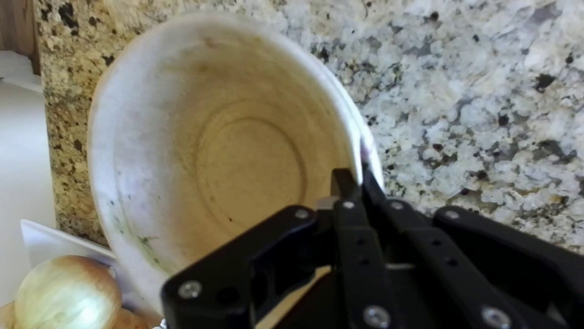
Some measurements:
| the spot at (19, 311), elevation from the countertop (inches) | 3.5 |
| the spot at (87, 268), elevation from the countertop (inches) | 1.5 |
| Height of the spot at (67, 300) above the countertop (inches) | 2.8 |
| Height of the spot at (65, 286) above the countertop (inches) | 2.5 |
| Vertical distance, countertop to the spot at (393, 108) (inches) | 0.0 |
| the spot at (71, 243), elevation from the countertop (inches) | 1.1 |
